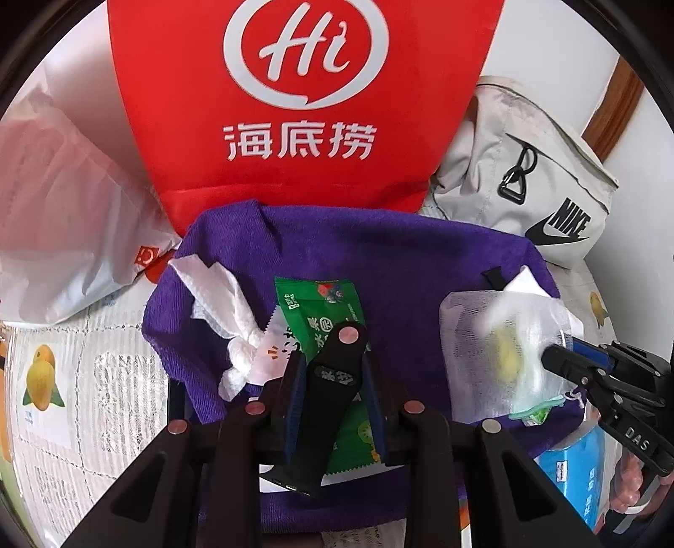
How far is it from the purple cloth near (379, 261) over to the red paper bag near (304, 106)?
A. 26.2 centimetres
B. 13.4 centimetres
B
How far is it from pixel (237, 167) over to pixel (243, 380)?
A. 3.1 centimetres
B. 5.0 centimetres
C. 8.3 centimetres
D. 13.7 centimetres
D
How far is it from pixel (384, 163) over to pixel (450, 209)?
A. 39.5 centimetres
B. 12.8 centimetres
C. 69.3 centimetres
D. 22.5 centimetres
B
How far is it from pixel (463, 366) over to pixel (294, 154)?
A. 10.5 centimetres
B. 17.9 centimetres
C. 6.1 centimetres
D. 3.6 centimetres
B
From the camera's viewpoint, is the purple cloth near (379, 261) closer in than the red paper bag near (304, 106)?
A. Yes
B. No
B
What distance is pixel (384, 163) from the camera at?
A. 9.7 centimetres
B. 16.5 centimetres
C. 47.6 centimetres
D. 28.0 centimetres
B
